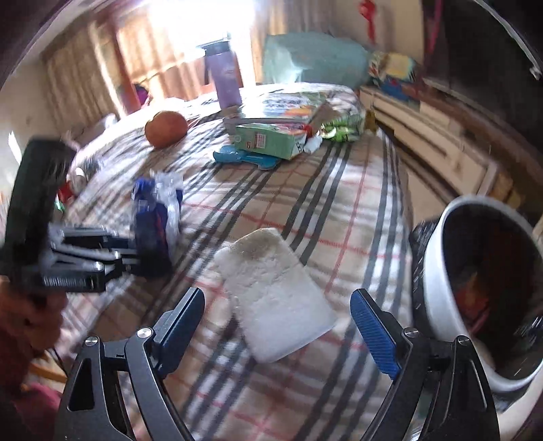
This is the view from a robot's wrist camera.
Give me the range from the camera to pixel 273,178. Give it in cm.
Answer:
22 centimeters
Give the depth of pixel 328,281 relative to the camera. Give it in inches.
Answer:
6 inches
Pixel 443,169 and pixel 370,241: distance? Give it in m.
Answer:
1.09 meters
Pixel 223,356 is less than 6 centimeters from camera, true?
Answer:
no
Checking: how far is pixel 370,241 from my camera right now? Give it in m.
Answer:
0.16 meters
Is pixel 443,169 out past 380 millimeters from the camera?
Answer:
yes
